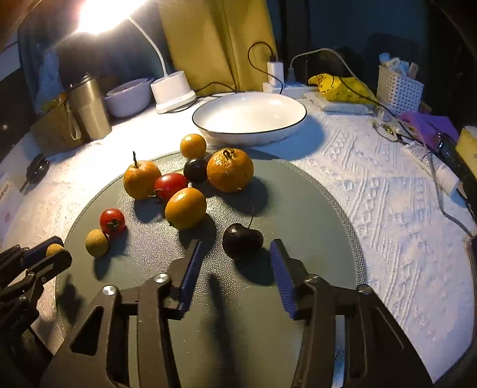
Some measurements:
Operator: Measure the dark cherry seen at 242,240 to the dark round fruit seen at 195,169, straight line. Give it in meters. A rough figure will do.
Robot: 0.09
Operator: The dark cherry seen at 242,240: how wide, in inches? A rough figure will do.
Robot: 1
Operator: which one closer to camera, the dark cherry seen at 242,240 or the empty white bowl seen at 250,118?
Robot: dark cherry
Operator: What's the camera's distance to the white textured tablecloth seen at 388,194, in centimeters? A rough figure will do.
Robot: 15
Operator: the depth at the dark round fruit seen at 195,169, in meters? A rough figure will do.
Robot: 0.18
